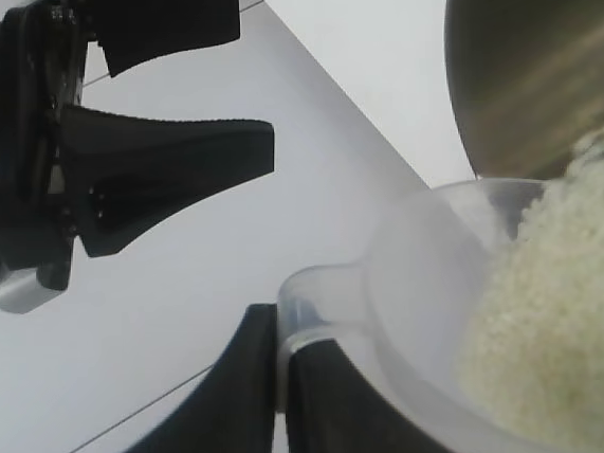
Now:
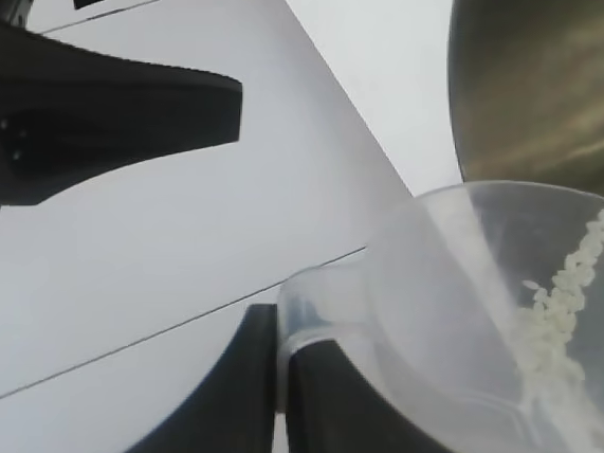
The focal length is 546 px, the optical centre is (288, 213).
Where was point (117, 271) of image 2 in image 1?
[171, 307]
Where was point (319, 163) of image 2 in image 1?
[341, 172]
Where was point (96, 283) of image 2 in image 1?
[154, 322]
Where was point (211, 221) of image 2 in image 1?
[249, 246]
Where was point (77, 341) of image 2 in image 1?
[146, 379]
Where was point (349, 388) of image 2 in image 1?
on the gripper
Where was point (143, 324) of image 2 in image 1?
[203, 353]
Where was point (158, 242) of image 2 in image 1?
[203, 274]
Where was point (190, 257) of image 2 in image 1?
[236, 283]
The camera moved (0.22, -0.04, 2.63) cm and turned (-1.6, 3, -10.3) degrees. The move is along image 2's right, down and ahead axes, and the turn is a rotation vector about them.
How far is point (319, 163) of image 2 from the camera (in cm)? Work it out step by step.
In image 1: (341, 172)
Lens distortion: small
Corrected for the turn = (341, 172) rotated by (1.6, -3, 10.3) degrees = (320, 164)
Disparity in x = 320 − 319 = 1 px, too small to triangulate
Depth ≈ 57.4 cm
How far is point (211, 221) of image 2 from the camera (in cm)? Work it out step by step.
In image 1: (249, 246)
Lens distortion: small
Corrected for the turn = (249, 246) rotated by (1.6, -3, 10.3) degrees = (216, 221)
Disparity in x = 216 − 211 = 5 px, too small to triangulate
Depth ≈ 54.7 cm
